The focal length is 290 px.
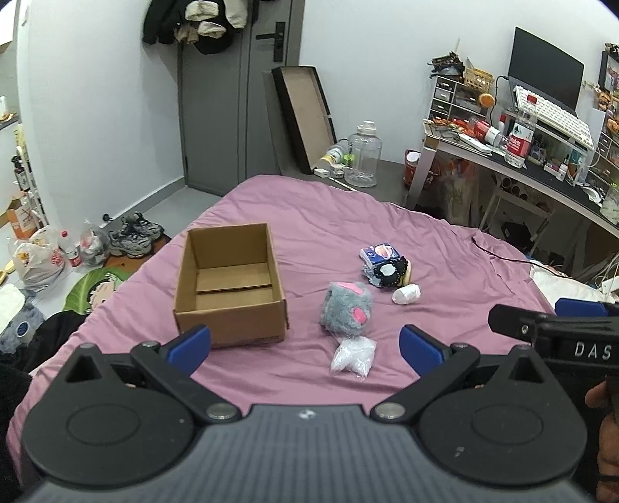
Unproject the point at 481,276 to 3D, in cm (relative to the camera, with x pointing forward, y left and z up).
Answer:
(59.4, -41.8, -4.5)

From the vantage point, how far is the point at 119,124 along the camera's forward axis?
1154 millimetres

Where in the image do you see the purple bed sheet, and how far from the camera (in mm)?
(444,252), 645 mm

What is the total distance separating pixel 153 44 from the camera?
1049mm

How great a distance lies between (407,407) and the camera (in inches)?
2.35

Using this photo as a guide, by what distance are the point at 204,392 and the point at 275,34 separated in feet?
4.80

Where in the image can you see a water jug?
(363, 154)

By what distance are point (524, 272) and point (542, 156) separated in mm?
575

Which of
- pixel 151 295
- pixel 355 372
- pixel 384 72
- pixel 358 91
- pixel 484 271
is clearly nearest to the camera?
pixel 355 372

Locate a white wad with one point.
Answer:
[406, 293]

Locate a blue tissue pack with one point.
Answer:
(379,254)

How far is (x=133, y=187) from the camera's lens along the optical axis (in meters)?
1.41

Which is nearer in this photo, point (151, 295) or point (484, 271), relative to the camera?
point (151, 295)

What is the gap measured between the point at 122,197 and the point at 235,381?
1455mm

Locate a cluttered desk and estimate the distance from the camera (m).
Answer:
(542, 166), 0.780 m

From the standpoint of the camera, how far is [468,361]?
7.7cm

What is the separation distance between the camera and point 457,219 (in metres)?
1.05

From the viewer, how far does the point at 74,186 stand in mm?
1036

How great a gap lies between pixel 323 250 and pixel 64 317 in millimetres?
1046

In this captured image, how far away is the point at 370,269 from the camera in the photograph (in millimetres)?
564

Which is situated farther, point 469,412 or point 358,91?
point 358,91

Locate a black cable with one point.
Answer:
(506,259)

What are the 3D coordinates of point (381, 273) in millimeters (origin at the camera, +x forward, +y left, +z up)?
(538, -143, -30)
